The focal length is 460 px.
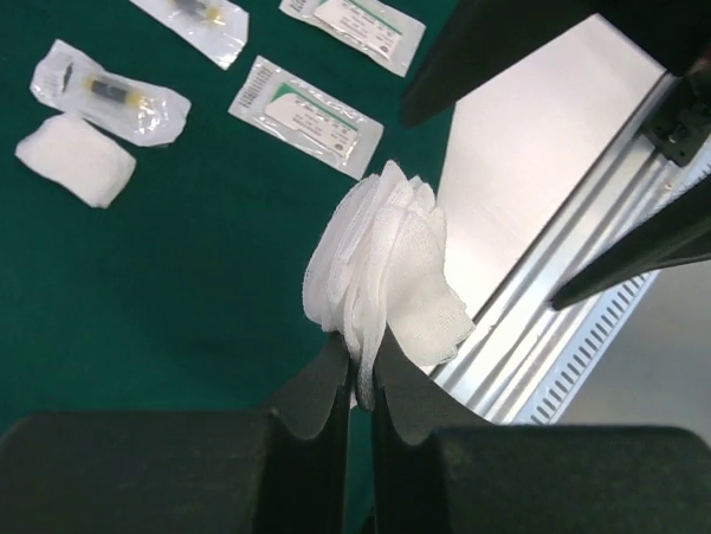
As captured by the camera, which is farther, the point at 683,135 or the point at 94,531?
the point at 683,135

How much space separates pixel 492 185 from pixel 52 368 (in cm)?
41.8

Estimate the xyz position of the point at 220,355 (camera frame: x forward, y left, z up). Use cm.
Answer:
(38.9, 11.3, -7.5)

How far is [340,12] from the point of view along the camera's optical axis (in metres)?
0.430

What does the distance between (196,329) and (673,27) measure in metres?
0.361

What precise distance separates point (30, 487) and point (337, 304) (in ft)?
0.294

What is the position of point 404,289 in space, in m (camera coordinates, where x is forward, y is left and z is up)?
(0.132, -0.014, -0.006)

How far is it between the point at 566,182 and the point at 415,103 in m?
0.395

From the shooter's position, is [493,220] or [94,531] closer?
[94,531]

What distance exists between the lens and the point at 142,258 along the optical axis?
380 millimetres

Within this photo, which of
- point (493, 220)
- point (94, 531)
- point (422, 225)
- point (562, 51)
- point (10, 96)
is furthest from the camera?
point (562, 51)

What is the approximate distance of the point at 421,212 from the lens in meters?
0.126

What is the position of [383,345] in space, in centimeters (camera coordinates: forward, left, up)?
(12.0, -0.7, -2.0)

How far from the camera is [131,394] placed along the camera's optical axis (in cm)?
37.2

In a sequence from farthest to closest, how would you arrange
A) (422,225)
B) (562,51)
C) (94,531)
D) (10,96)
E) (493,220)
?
(562,51), (493,220), (10,96), (422,225), (94,531)

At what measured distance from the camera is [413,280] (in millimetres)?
132

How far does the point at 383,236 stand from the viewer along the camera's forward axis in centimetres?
12.0

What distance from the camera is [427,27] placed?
17.70 inches

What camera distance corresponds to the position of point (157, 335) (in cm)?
37.9

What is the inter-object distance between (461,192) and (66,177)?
340 mm

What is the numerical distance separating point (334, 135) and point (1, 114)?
0.264 meters

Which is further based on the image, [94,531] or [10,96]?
[10,96]

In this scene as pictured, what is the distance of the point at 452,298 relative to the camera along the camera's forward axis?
0.148m
